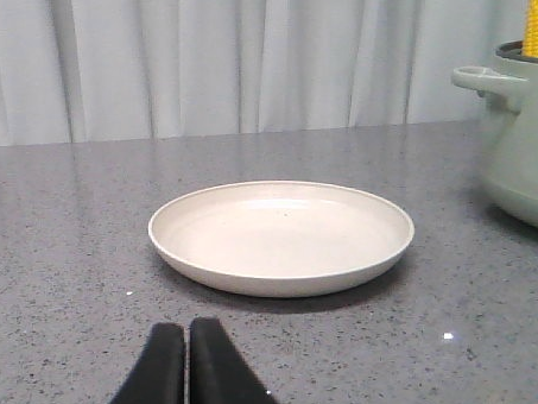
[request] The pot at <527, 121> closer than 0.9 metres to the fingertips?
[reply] yes
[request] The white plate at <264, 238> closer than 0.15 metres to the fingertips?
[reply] no
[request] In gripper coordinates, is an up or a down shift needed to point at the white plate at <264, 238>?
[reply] down
